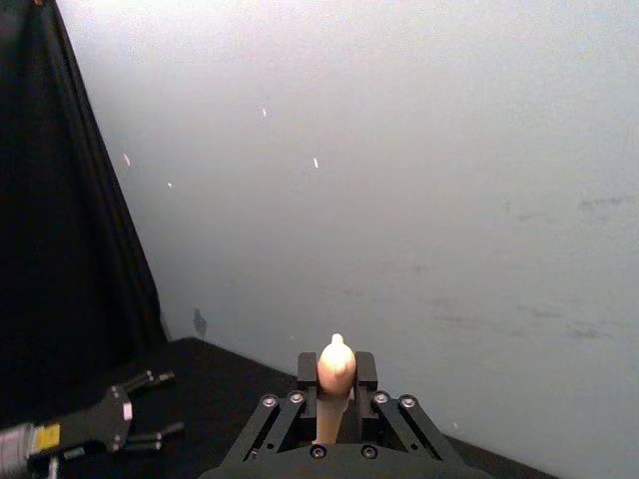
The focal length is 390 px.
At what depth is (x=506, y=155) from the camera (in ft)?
1.160

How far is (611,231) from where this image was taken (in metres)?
0.316

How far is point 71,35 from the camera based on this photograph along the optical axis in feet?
3.123

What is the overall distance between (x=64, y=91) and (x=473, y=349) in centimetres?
105.0

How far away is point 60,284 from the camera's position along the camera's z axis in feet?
3.116

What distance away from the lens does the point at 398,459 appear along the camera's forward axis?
10.0 cm

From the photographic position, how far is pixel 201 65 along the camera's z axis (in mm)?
630

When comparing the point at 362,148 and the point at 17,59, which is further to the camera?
the point at 17,59

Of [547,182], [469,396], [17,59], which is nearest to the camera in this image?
[547,182]

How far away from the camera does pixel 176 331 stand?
1.034 metres

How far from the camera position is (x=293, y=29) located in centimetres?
48.0

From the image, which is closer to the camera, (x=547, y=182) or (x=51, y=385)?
(x=547, y=182)

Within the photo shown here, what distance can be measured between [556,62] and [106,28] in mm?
869

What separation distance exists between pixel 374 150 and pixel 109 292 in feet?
2.876

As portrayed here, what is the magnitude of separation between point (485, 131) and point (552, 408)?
28.4 cm

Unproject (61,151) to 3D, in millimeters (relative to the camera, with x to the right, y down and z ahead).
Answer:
(-626, -217, 952)

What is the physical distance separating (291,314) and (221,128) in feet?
1.074

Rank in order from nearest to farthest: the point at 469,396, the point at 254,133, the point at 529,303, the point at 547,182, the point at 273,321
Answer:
the point at 547,182 → the point at 529,303 → the point at 469,396 → the point at 254,133 → the point at 273,321

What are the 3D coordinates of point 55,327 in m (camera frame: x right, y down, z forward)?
(-0.634, 0.213, 0.942)

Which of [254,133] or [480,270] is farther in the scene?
[254,133]

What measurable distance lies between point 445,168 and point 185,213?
57.3cm

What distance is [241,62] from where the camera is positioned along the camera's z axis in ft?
1.843

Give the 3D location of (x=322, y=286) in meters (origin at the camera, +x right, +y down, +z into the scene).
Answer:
(0.008, 0.069, 0.579)
